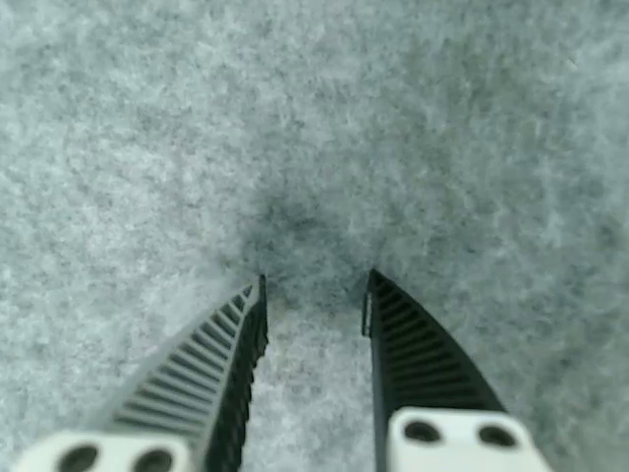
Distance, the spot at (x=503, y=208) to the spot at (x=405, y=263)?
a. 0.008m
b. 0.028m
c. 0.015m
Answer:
b
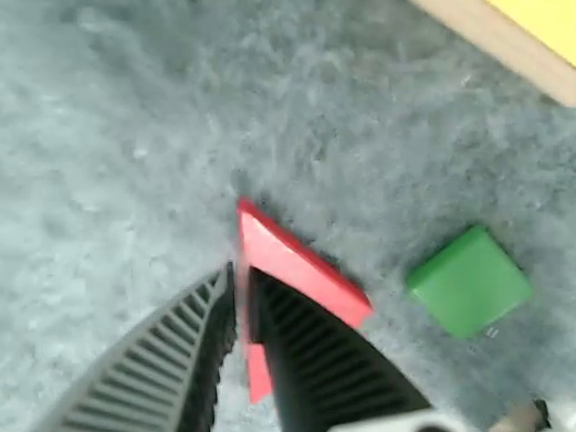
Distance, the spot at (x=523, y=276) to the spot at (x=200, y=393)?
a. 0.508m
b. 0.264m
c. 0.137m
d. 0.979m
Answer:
c
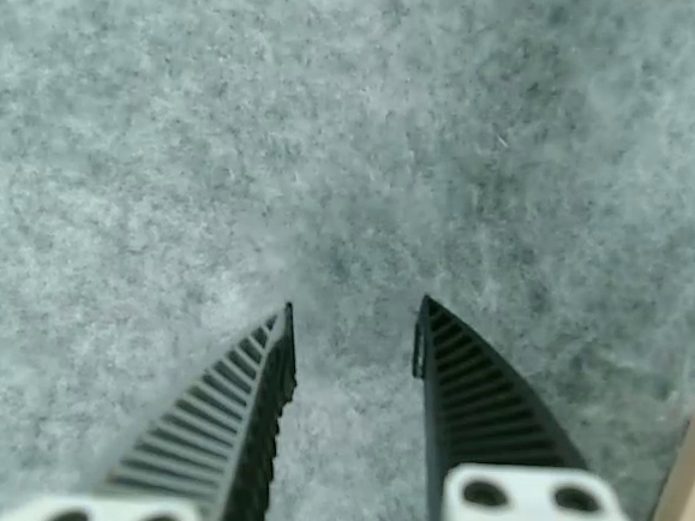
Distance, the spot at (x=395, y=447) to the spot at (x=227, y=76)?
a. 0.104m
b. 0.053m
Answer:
a
